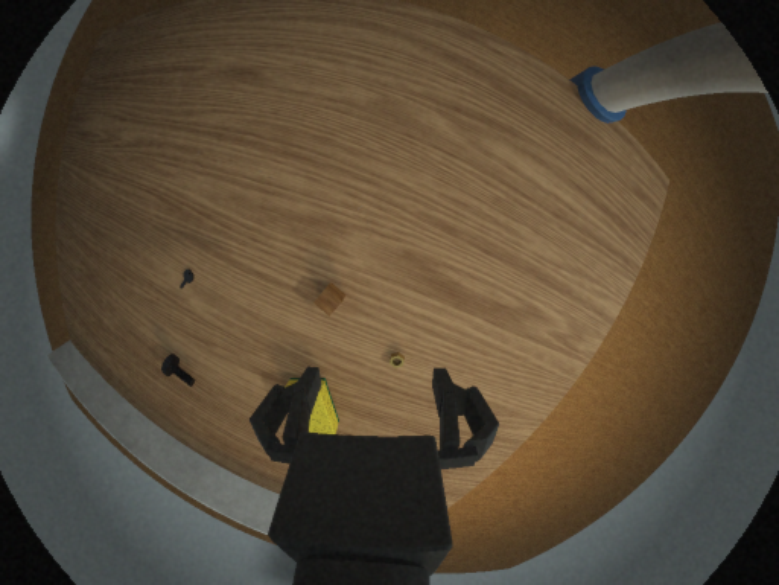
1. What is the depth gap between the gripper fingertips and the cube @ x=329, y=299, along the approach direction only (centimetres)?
15.8 centimetres from the fingertips.
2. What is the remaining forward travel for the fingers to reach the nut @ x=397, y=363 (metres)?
Roughly 0.177 metres.
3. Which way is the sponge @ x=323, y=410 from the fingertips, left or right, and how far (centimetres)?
That's 9.3 centimetres to the left.
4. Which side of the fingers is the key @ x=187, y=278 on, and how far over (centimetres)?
Roughly 32.3 centimetres to the left.
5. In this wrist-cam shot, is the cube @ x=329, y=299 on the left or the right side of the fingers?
Left, I think.
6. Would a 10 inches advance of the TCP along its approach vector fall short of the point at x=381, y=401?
Nope
